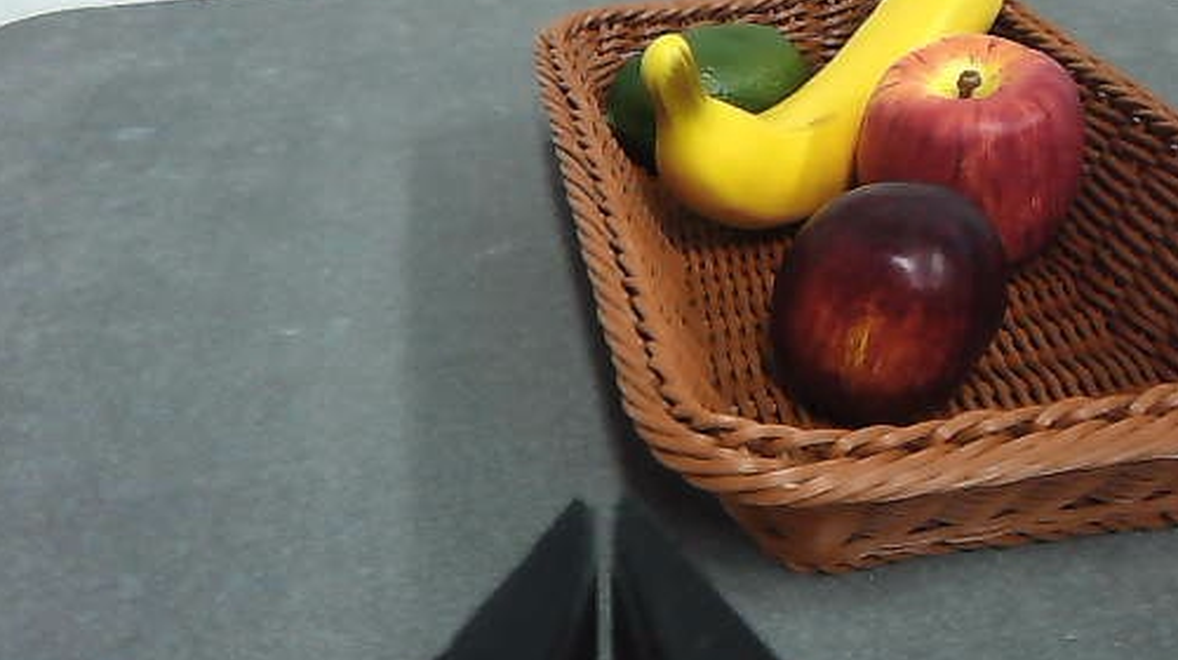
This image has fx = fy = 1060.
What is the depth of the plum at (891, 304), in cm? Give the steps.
Actual size ≈ 6.0 cm
Opposite edges: (772, 294), (1004, 314)
Apparent size = √((1004 − 772)² + (314 − 294)²) = 233 px
Distance from the camera = focal length × actual size ÷ apparent size = 1060 × 6.0 ÷ 233 = 27.3 cm
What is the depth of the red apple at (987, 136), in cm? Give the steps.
Actual size ≈ 6.8 cm
Opposite edges: (882, 83), (1079, 183)
Apparent size = √((1079 − 882)² + (183 − 83)²) = 221 px
Distance from the camera = focal length × actual size ÷ apparent size = 1060 × 6.8 ÷ 221 = 32.6 cm
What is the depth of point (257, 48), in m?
0.60
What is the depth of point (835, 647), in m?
0.25
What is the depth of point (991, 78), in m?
0.33
